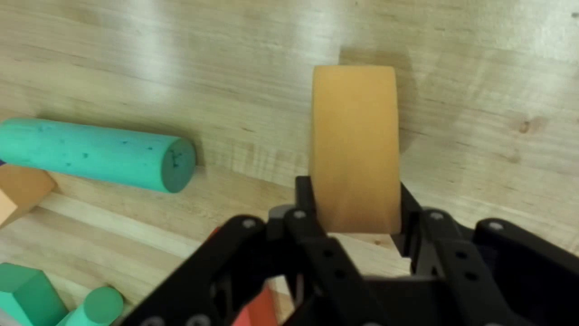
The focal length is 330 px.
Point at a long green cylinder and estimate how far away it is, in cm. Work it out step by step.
Position in the image: (90, 154)
Edge pixels: (93, 179), (100, 127)
Apparent size = sqrt((100 - 93)^2 + (179 - 127)^2) = 52 px
Physical size ≈ 3.7 cm
Distance from the camera = focal length * physical size / apparent size = 330 * 3.7 / 52 = 23.5 cm
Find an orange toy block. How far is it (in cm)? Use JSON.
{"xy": [355, 131], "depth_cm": 14.8}
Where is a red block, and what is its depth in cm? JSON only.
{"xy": [258, 312], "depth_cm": 25.5}
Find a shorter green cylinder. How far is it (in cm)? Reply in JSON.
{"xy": [103, 305], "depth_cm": 33.4}
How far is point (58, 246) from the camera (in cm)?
35.9
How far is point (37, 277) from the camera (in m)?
0.39
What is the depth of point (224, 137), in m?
0.22
